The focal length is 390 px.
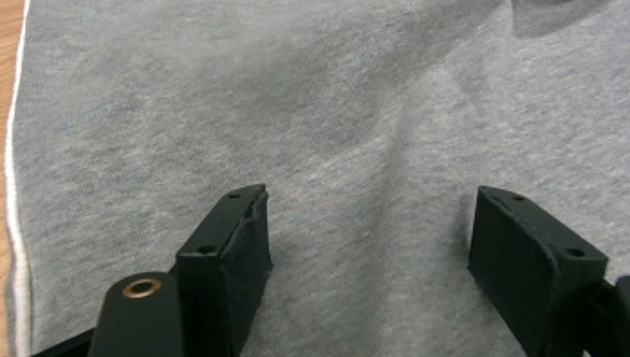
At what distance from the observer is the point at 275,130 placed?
0.133 m

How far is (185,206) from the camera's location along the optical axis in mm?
117

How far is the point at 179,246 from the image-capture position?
0.342ft

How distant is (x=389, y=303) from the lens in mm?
84

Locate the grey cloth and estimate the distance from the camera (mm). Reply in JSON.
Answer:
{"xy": [356, 94], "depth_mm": 137}

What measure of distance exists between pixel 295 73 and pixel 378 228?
2.72 inches

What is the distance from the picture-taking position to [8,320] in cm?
10.3

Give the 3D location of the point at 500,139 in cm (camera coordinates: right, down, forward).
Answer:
(6.1, -1.3, 12.7)

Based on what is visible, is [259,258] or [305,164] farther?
[305,164]

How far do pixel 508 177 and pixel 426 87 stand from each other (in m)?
0.049

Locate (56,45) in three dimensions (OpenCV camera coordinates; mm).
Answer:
(-102, -52, 161)

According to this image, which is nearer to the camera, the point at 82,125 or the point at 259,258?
the point at 259,258

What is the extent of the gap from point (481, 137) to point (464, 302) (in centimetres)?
6.2

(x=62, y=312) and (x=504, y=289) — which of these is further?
(x=62, y=312)

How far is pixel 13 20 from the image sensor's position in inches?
6.70

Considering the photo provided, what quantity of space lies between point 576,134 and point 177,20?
0.155 meters

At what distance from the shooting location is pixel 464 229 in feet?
0.312

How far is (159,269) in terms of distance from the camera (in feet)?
0.313
